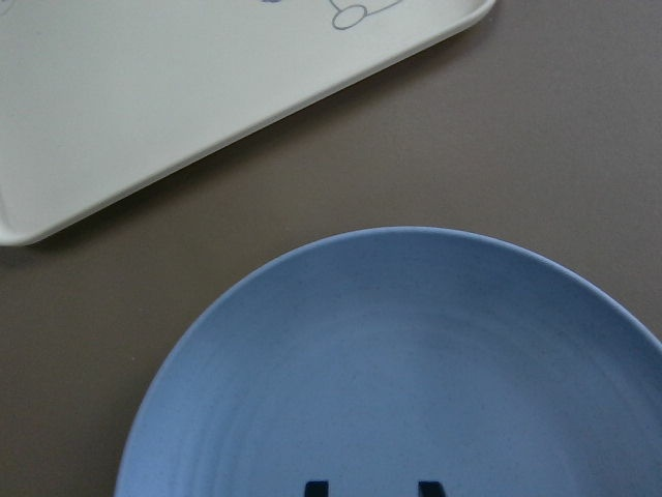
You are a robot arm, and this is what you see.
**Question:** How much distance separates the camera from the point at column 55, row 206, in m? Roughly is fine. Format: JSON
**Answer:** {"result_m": 0.25}

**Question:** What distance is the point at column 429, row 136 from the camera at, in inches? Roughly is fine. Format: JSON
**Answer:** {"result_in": 9}

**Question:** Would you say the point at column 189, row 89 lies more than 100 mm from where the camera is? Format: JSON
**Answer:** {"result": true}

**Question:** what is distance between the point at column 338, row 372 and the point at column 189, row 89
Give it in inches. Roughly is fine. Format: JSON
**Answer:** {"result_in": 7}

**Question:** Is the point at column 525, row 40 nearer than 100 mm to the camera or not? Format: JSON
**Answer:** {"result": false}

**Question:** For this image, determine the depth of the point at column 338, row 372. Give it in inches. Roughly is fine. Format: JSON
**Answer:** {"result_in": 8}

